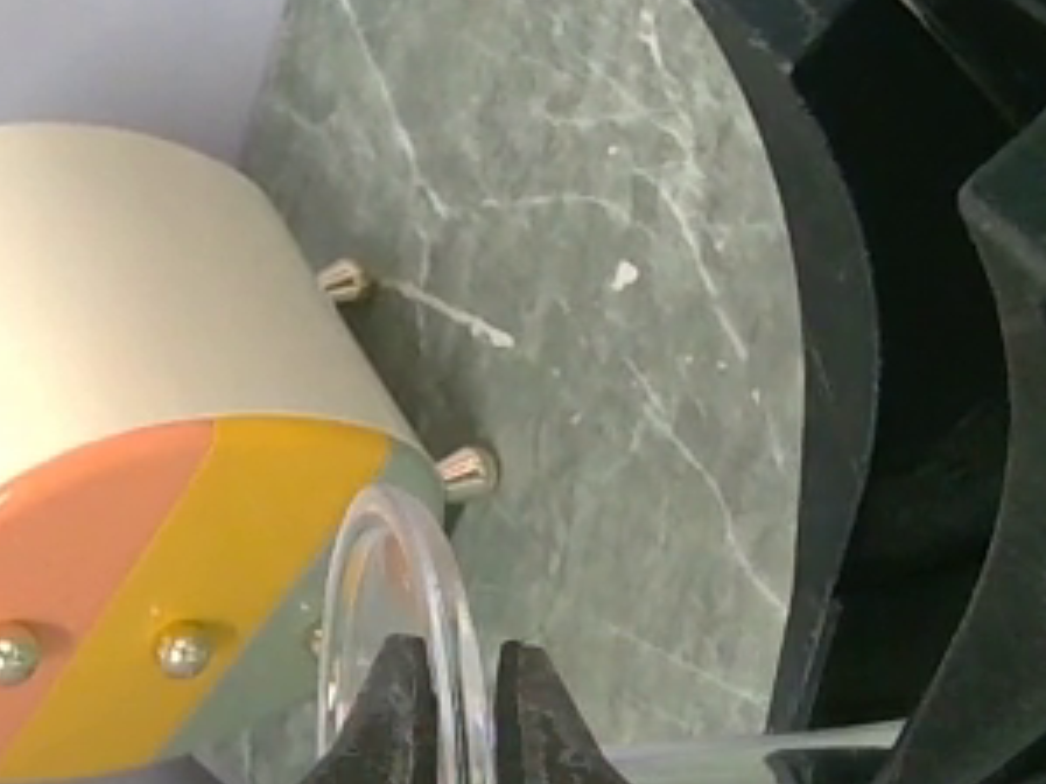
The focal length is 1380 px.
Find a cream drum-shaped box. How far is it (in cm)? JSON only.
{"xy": [71, 411], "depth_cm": 45.2}
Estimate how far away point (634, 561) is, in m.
0.56
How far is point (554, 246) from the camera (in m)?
0.59
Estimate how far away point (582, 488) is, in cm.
58.2
